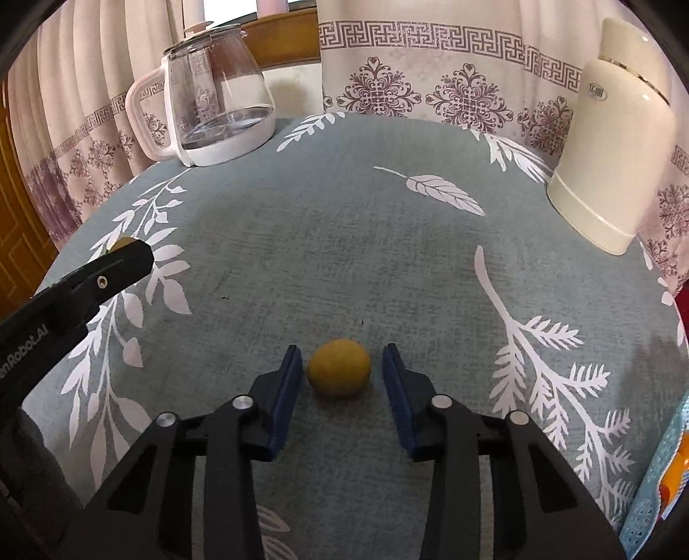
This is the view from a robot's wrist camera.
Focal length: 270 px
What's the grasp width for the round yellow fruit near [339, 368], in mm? around 29 mm
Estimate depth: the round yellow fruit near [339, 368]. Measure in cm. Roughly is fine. around 11 cm
